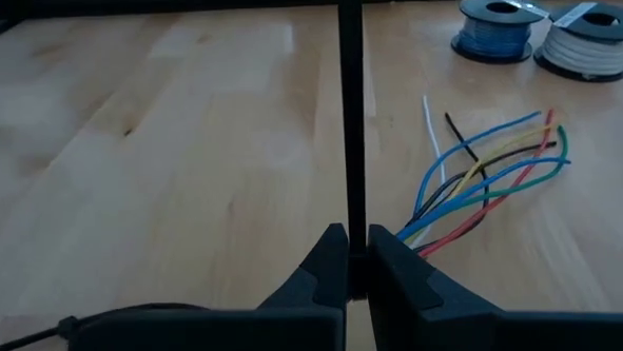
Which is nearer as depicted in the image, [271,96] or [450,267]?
[450,267]

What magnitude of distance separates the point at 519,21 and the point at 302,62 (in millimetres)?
219

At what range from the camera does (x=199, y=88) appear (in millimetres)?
336

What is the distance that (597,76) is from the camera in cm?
31.0

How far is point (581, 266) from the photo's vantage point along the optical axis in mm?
181

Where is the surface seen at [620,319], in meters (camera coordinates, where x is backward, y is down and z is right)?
(-0.033, 0.015, 0.031)

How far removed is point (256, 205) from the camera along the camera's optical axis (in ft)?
0.75

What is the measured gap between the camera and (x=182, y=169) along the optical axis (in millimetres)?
257

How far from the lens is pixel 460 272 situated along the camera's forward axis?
0.599 ft

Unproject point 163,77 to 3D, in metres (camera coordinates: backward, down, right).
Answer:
(-0.353, -0.101, -0.151)

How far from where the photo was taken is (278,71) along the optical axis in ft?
1.15

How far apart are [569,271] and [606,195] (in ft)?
0.25

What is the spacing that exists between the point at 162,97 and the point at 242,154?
0.12 meters

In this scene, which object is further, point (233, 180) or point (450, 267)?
point (233, 180)

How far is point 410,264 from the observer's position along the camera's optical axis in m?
0.07

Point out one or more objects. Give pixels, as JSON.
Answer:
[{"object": "blue spool", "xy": [498, 28]}, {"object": "thin black ziptie", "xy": [350, 116]}, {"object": "white spool", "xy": [588, 33]}]

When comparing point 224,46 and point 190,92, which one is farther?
point 224,46

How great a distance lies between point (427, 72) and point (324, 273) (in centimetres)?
31.8
